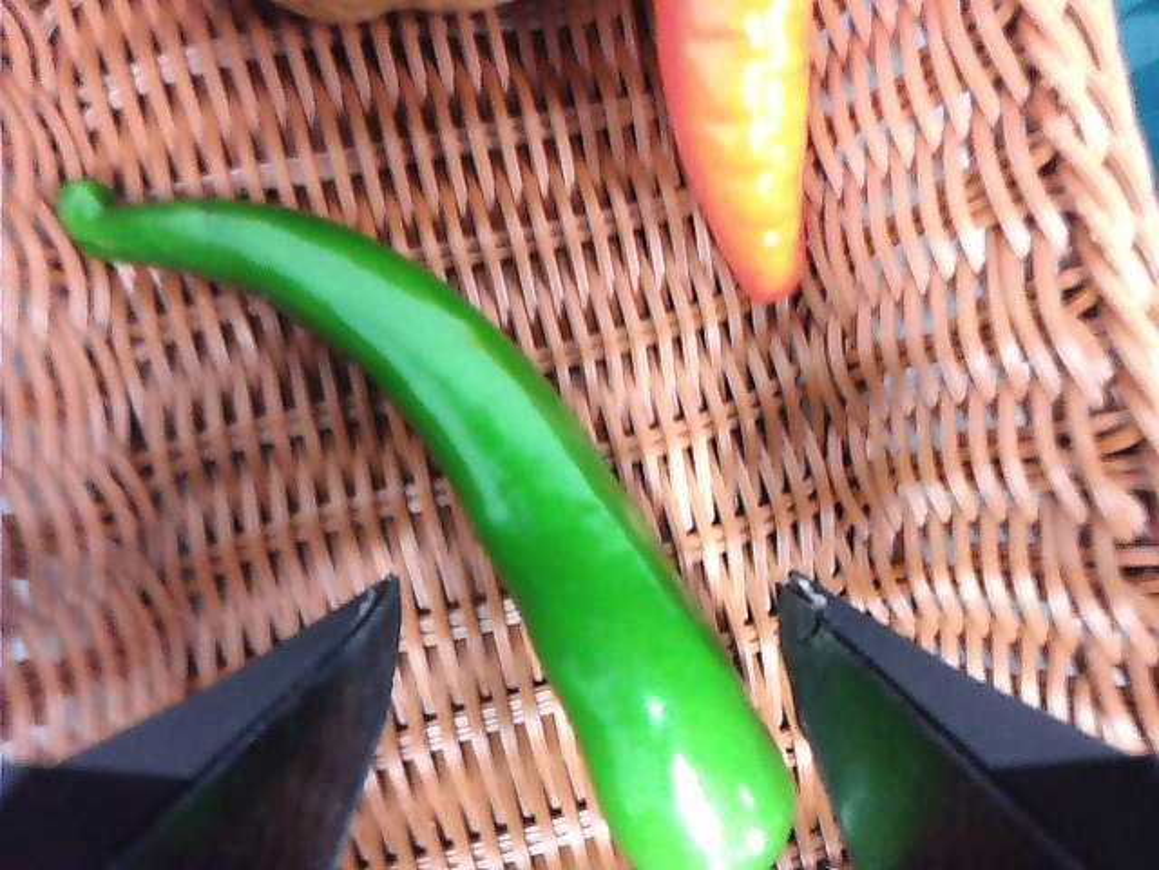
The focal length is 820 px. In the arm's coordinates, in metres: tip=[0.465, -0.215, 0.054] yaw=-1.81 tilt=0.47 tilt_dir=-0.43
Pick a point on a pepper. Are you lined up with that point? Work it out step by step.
Pepper: at (542, 517)
Where the gripper would land: (592, 602)
Offset right in the image ≈ -0.007 m
Offset up in the image ≈ 0.014 m
Image right, in the arm's axes = (cos(yaw), sin(yaw)) = (cos(-1.81), sin(-1.81)) = (-0.237, -0.972)
Image up, in the arm's axes = (-sin(yaw), cos(yaw)) = (0.972, -0.237)
Move = offset right · image right + offset up · image up = -0.007 · (-0.237, -0.972) + 0.014 · (0.972, -0.237) = (0.015, 0.003) m
New position = tip + move = (0.465, -0.215) + (0.015, 0.003) = (0.480, -0.212) m
Length of the move = √(0.015² + 0.003²) = 0.015 m
Lined up (within 0.02 m)? 0.015 < 0.02, so yes
